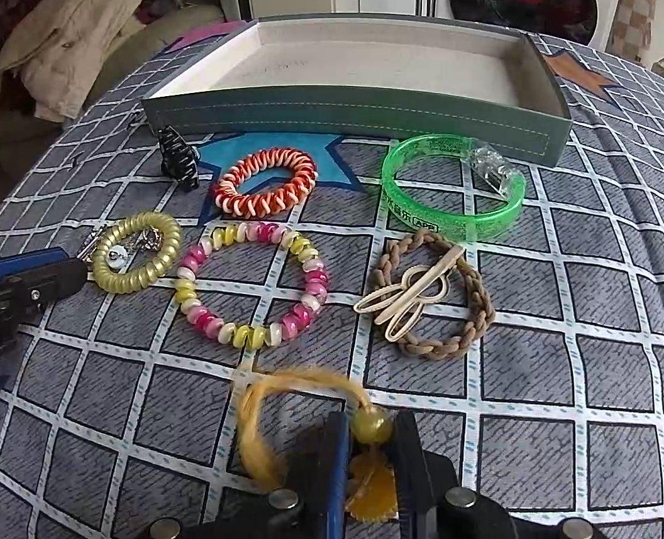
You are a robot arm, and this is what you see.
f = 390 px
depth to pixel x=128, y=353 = 15.1 centimeters
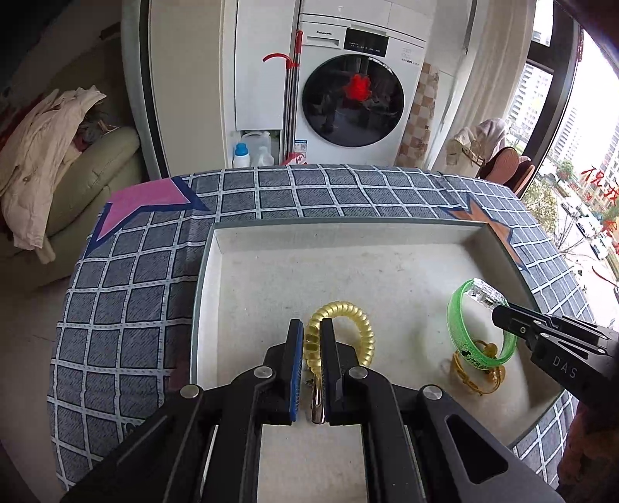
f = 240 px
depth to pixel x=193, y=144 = 73.8 centimeters
